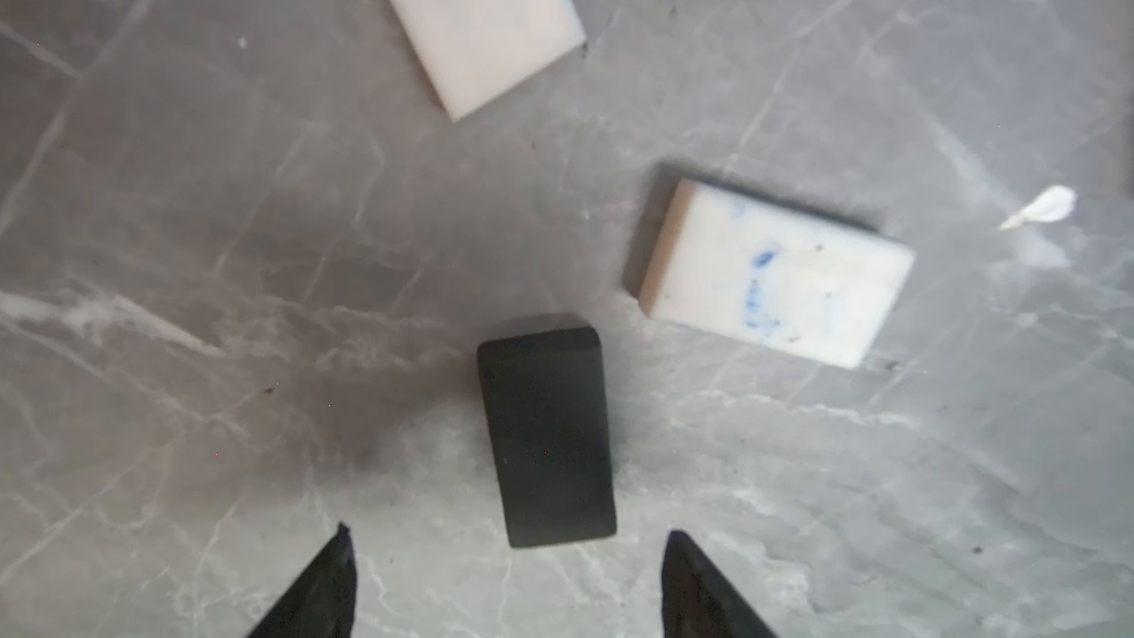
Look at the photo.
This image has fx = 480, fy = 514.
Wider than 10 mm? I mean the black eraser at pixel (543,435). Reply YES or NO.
YES.
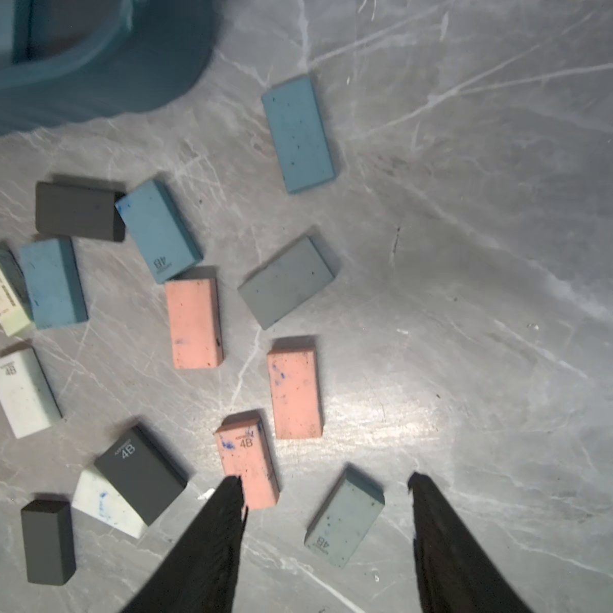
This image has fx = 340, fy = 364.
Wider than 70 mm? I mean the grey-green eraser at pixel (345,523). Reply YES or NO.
NO.
